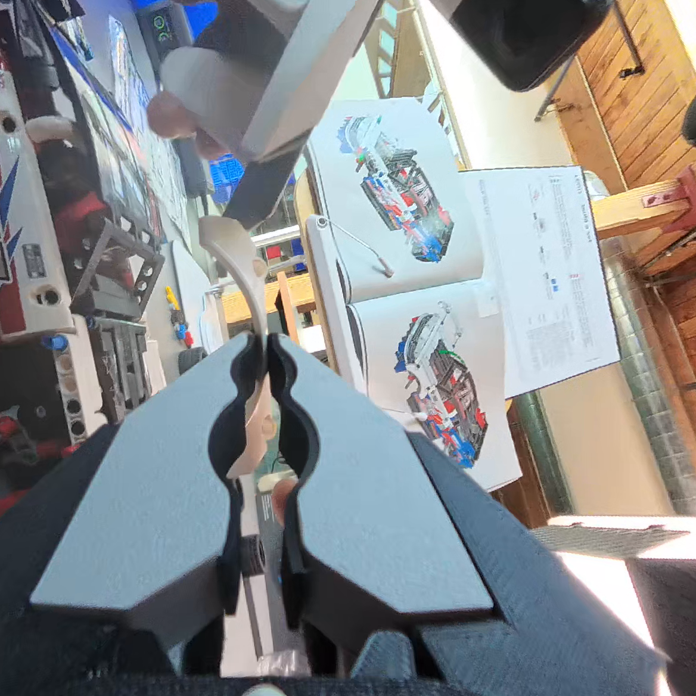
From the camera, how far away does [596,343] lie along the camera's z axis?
0.742m

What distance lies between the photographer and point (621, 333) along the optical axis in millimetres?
3420

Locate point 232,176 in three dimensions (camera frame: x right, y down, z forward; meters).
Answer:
(-0.220, -0.303, 0.865)

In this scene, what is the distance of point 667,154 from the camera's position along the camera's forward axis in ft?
12.821

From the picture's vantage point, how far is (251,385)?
127mm

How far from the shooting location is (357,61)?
16.072 feet

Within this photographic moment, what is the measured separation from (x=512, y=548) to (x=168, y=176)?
600mm

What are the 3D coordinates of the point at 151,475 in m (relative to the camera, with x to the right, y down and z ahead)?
(-0.035, 0.023, 0.077)

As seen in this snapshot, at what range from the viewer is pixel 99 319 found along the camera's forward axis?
0.184 m

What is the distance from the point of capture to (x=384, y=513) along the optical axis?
78 mm

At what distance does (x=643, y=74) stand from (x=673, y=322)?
1.791 metres

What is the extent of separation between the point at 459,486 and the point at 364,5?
12.4 cm

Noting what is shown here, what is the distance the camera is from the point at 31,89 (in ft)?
0.551

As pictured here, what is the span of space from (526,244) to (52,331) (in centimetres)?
62.9

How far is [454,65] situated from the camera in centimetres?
465.4

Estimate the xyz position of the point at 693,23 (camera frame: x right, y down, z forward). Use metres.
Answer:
(1.875, -1.802, 3.262)
